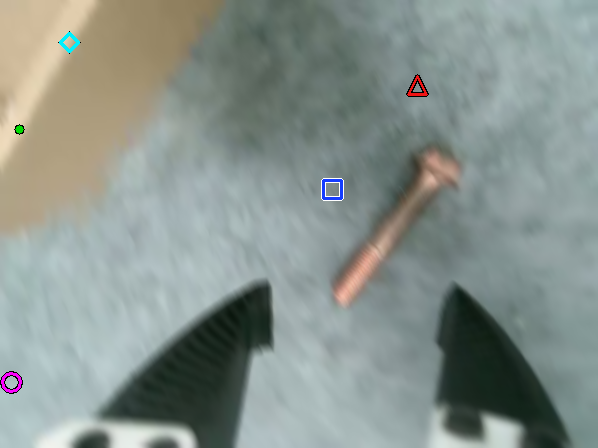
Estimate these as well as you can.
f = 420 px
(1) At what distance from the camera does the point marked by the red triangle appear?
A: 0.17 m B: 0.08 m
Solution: A: 0.17 m
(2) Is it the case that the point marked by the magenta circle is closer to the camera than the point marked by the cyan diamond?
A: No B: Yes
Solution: A: No
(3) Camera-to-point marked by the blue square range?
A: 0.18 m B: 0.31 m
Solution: A: 0.18 m
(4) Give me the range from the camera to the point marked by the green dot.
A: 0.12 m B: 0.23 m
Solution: A: 0.12 m
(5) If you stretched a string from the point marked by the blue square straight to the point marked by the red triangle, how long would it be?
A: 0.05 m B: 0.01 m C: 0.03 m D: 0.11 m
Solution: A: 0.05 m
